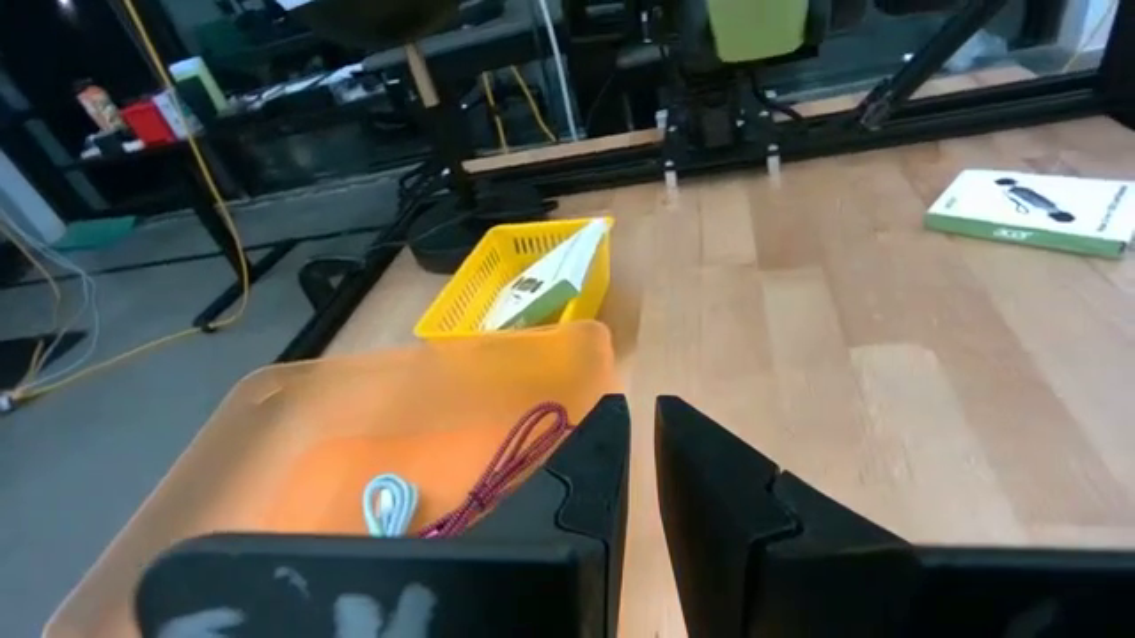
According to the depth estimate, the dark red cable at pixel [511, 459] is 34.2 cm from the camera.
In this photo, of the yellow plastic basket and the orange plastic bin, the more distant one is the yellow plastic basket.
